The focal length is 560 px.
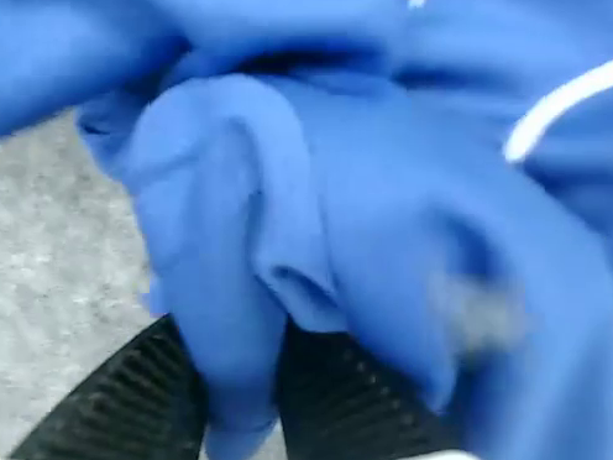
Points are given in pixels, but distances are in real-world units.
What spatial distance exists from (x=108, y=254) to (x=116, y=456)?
2.71 inches

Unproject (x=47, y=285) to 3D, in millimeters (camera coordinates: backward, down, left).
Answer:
(-143, 14, 67)

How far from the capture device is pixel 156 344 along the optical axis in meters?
0.108

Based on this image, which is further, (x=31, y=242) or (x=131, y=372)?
(x=31, y=242)

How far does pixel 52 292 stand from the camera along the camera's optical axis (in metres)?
0.143

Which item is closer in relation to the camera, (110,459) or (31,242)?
(110,459)

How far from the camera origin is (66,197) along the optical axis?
0.443 feet

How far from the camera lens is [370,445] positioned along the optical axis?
0.086 m

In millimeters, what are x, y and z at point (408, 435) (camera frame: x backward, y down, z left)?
(-88, 32, -16)

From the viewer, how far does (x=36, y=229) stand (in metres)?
0.137

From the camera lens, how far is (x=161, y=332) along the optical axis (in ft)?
0.367

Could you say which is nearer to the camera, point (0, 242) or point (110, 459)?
point (110, 459)

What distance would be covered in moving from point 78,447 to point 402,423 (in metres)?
0.049

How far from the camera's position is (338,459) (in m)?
0.085

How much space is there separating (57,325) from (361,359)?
0.085 meters

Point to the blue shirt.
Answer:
[386,210]

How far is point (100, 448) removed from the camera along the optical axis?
3.22 inches
